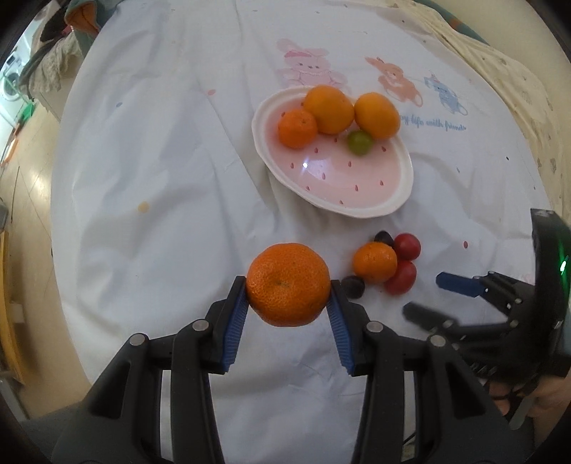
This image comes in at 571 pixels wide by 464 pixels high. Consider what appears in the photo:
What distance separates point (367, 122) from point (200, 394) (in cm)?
27.4

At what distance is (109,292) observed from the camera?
0.459 feet

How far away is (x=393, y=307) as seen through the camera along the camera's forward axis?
0.197 m

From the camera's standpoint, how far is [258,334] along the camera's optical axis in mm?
165

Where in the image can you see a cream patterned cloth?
(500, 71)

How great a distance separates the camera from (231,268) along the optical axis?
17.6cm

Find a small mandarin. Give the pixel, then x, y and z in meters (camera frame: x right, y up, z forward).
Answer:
(297, 129), at (0.011, 0.102, 0.208)

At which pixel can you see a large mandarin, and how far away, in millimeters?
(289, 285), 102 millimeters

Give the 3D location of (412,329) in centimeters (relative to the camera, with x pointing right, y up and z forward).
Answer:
(13.4, -10.7, 18.8)

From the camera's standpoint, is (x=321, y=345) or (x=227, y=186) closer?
(x=321, y=345)

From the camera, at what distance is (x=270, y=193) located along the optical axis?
0.678 feet

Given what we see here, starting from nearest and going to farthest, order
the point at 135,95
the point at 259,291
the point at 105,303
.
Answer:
the point at 259,291
the point at 105,303
the point at 135,95

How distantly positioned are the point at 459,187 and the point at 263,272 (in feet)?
1.084

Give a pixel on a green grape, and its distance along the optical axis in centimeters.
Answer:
[360, 142], 23.9 centimeters

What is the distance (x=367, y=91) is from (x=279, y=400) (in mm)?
413

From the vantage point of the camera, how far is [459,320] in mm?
193

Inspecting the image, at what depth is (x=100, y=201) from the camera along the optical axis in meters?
0.154

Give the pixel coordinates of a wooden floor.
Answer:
(31,200)

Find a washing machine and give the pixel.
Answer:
(11, 85)

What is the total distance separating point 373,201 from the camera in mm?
223

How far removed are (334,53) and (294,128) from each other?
9.70 inches

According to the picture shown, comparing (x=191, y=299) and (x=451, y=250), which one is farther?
(x=451, y=250)

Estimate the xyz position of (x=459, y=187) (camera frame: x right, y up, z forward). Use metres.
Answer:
(0.268, 0.064, 0.259)
